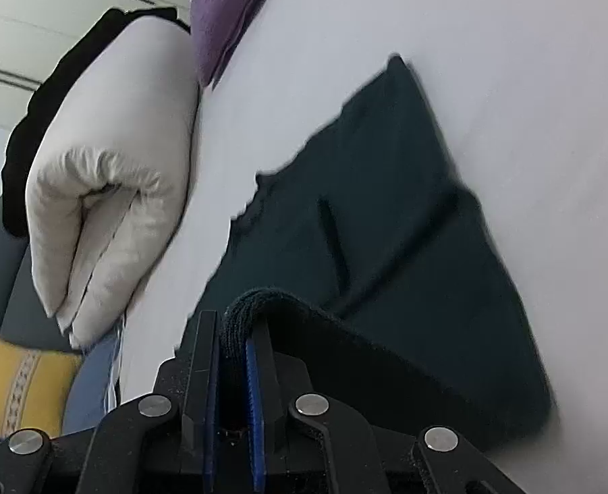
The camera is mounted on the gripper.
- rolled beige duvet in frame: yes
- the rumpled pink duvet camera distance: not in the image
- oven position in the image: no oven in view
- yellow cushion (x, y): (20, 388)
